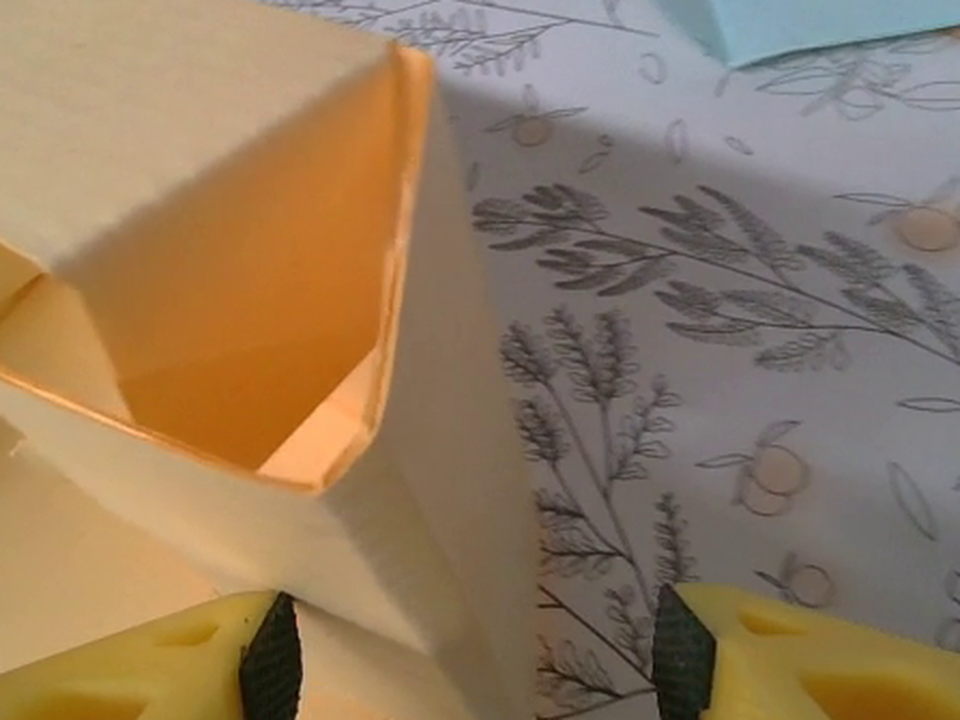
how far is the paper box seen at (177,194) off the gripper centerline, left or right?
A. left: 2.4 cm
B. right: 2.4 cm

A.

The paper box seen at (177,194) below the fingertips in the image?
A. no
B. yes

A.

